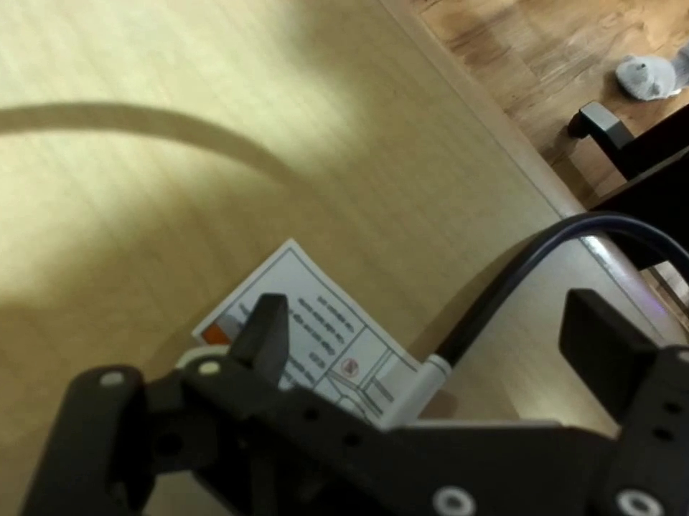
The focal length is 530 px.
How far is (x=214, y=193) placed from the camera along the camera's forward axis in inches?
6.74

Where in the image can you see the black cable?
(492,304)

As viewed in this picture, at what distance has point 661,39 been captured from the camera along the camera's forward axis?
1668mm

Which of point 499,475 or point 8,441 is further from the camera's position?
point 8,441

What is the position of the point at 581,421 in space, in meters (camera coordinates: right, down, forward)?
(0.083, 0.057, 0.187)

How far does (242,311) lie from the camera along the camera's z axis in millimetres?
161

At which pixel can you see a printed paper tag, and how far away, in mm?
(324, 314), 170 mm

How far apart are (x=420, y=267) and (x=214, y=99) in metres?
0.094

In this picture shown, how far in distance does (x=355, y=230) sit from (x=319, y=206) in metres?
0.015

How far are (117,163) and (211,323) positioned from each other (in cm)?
5.9

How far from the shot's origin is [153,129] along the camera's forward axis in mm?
172

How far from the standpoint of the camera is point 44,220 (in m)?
0.150

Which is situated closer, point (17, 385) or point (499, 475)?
point (499, 475)

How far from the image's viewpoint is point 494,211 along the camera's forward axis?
208 millimetres

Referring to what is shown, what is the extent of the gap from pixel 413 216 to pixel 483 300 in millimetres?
39

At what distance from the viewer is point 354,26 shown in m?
0.218

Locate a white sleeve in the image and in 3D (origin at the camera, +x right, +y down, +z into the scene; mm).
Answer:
(417,393), at (23, 44, 171)

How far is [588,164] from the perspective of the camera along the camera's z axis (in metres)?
1.379

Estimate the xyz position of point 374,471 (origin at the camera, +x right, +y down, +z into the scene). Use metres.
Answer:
(0.004, 0.031, 0.076)

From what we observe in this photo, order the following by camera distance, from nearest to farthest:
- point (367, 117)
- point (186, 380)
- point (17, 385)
point (186, 380), point (17, 385), point (367, 117)
